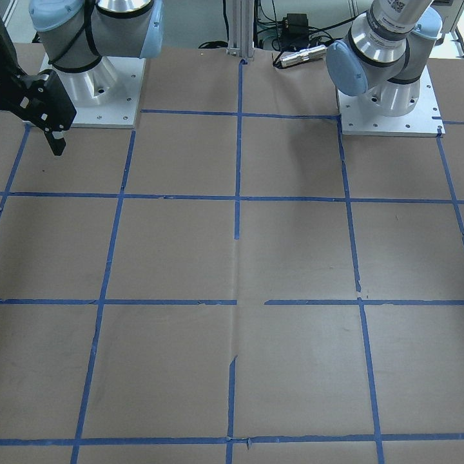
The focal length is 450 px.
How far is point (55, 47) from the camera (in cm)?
94.2
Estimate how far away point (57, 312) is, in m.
0.827
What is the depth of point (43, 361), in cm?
77.9
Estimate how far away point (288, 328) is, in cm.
83.0
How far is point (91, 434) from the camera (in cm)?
72.7
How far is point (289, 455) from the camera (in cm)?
72.5
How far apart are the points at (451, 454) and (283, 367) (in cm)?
30.8
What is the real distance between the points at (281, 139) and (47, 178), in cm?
52.6
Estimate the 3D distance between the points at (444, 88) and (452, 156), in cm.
23.1
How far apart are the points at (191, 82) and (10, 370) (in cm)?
76.1
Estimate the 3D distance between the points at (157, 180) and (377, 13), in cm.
55.0
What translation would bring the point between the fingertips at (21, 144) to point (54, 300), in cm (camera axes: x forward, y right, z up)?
30.0, -10.6, -22.9
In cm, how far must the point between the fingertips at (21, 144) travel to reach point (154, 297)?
39.7
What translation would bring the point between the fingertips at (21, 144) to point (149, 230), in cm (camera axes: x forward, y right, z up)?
38.6, 4.8, -9.7
